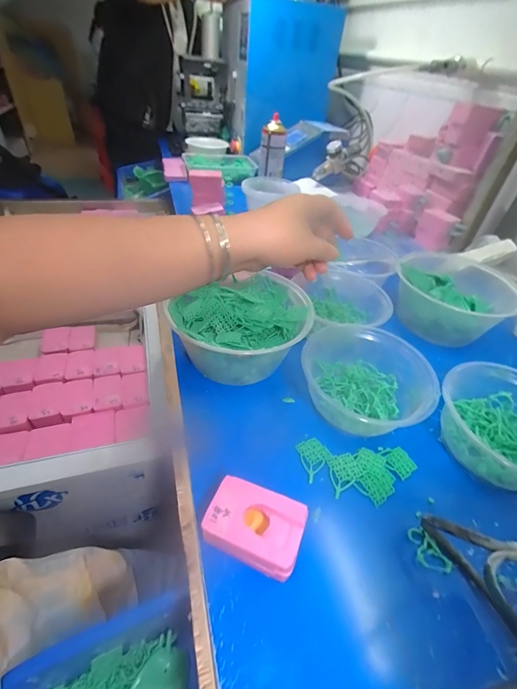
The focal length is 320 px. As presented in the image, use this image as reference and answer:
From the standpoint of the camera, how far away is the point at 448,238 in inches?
27.85

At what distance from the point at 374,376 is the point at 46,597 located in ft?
1.49

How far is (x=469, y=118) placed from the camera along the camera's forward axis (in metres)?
0.64

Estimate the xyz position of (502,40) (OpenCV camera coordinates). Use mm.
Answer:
(538, -670, 714)

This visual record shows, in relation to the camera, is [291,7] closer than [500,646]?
No

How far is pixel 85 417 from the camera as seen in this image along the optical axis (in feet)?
1.71

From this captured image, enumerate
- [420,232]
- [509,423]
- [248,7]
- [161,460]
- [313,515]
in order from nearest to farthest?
1. [313,515]
2. [509,423]
3. [161,460]
4. [420,232]
5. [248,7]

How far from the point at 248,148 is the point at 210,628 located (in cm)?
120.8

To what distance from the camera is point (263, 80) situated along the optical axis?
36.08 inches

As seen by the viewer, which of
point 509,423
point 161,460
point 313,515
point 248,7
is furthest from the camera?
point 248,7

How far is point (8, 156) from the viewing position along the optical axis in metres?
1.46

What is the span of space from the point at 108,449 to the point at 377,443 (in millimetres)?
367

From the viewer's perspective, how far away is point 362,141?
3.359ft

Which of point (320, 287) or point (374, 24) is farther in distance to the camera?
point (374, 24)

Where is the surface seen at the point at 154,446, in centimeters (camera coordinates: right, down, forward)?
(-15.2, 14.9, 47.3)

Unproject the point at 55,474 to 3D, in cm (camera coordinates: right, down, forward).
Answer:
(-26.9, 17.3, 43.0)

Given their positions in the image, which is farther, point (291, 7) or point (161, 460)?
point (291, 7)

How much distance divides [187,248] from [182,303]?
0.13 metres

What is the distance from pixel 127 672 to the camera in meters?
0.29

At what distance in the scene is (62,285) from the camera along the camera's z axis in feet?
0.82

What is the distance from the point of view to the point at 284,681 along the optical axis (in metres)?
0.20

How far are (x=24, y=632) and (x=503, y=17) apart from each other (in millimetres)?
1280
